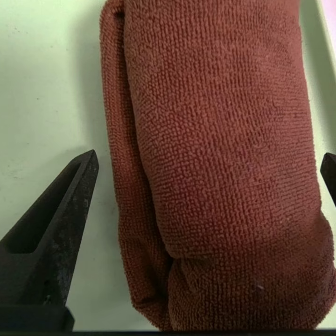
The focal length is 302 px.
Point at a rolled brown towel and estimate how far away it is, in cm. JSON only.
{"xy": [215, 163], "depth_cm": 8.6}
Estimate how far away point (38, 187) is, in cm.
13.1
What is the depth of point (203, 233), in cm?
8.7
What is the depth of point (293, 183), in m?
0.093
